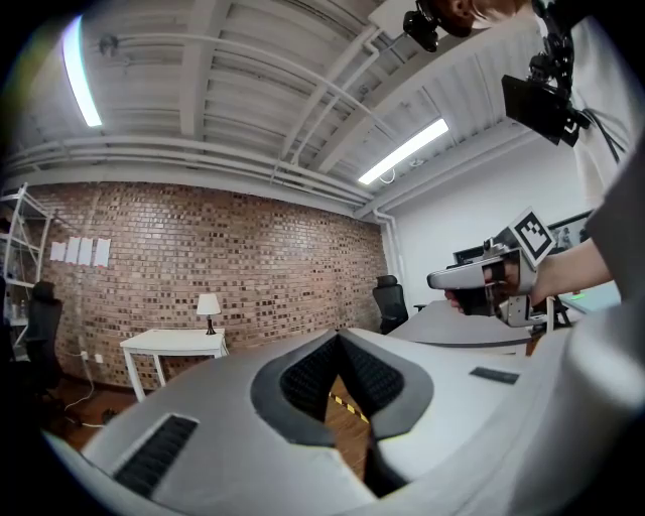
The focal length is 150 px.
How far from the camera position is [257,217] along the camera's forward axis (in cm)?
172.2

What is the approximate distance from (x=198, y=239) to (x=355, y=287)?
220.1 cm

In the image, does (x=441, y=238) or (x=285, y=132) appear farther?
(x=441, y=238)

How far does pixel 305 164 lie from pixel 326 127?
658mm

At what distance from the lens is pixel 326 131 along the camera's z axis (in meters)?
1.50

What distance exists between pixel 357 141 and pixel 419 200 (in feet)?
5.65

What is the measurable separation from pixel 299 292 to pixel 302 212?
3.695 feet

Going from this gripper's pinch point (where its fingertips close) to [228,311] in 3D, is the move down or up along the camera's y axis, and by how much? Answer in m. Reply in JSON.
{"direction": "down", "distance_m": 0.529}

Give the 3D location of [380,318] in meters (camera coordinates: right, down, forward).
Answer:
(0.908, 1.170, 2.587)

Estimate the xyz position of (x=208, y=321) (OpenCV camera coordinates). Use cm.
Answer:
(-105.6, 57.8, 103.9)

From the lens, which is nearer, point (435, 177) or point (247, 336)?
point (247, 336)

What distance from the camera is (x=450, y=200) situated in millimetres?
2041

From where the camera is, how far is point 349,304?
224.5 centimetres

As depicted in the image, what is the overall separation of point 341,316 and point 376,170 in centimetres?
196.8

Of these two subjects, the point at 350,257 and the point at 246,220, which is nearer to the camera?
the point at 246,220

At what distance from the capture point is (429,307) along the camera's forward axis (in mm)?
1245

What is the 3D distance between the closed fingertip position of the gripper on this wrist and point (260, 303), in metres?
1.70

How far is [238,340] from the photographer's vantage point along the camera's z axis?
1311mm

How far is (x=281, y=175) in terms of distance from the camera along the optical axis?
164.5 cm

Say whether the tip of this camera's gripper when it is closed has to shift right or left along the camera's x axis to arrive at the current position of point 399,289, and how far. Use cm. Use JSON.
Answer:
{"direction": "right", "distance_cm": 97.2}

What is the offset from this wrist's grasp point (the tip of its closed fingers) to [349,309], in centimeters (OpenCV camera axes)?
(27.3, 78.0, 211.2)

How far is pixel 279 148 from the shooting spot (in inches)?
65.27

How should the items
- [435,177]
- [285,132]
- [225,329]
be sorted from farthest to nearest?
[435,177], [285,132], [225,329]

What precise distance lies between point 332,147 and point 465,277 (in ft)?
6.19

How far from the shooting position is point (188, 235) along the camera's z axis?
4.035 feet

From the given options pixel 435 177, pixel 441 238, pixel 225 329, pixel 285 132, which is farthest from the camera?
pixel 441 238

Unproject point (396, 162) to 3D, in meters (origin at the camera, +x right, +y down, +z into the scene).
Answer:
(0.711, -1.001, 1.423)
